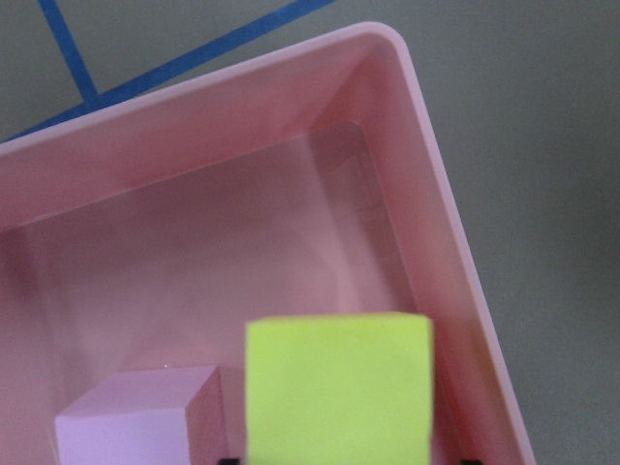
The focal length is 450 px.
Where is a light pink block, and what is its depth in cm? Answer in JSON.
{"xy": [153, 417], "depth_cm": 20.5}
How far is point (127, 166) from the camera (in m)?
0.23
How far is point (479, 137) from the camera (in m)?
0.26
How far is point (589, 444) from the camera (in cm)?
26.0
